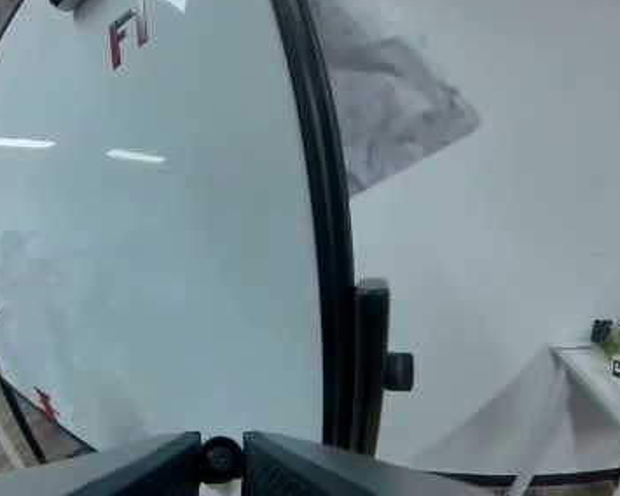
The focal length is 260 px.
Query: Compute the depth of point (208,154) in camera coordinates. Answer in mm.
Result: Approx. 177 mm.
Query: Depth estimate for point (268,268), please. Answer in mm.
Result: Approx. 176 mm.
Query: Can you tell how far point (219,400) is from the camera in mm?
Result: Approx. 198 mm.
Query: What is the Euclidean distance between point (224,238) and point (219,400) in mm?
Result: Approx. 145 mm.
